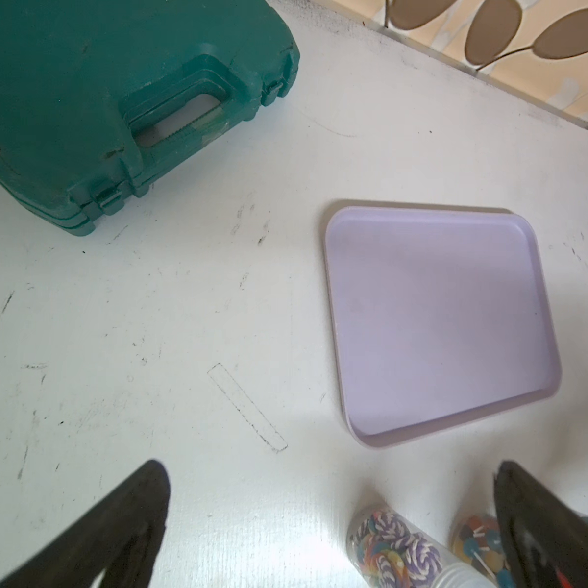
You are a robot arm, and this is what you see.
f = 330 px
**How far is the green plastic tool case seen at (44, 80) from where the picture was taken in m? A rough figure will do. Tell me briefly.**
Looks like 0.21 m.

**What lateral offset separates the green plastic tool case from the gripper's fingertips in m? A rough figure will do. Tell me briefly.**
Something like 0.18 m left.

**How far laterally do the gripper fingers have to travel to be aligned with the lilac tray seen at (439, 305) in m? A rough figure will do. Tell me briefly.**
Just about 0.12 m right.

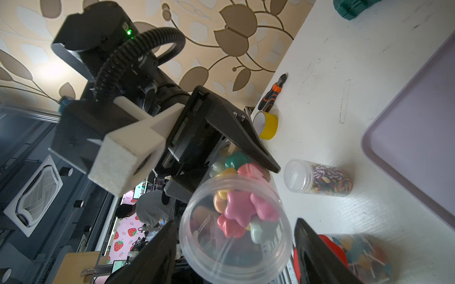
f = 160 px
**How far is the lilac tray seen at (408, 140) from where the picture was taken in m? A rough figure will do. Tell me briefly.**
Looks like 0.24 m.

**What lateral offset separates the lid seen at (297, 175) from the gripper's fingertips in m? A rough figure will do. Tell me briefly.**
Something like 0.11 m right.

**How far laterally do the gripper fingers have to travel to be aligned with the lilac tray in m? A rough figure will do. Tell me briefly.**
Just about 0.26 m right.

